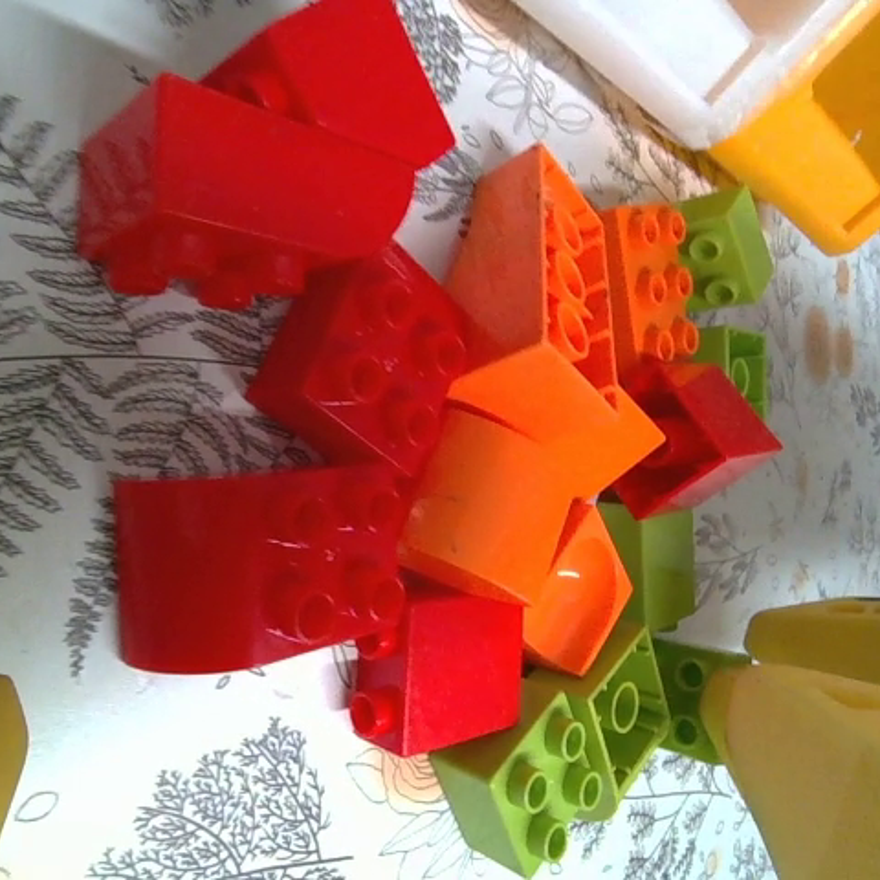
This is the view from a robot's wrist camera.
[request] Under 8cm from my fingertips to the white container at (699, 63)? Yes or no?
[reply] no
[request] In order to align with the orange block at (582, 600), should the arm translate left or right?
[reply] right
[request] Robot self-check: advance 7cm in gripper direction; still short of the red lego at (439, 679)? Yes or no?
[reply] no
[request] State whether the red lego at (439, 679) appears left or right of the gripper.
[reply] right
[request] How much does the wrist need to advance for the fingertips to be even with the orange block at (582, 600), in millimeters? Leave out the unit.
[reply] 79
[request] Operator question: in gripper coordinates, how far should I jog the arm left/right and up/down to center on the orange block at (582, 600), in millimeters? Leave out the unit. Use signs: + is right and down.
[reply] (55, 46)
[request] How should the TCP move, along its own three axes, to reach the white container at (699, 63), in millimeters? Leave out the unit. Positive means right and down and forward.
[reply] (85, -80, 139)
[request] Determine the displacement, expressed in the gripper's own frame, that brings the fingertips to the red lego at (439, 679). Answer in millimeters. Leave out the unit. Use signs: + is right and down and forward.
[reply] (14, 39, 44)
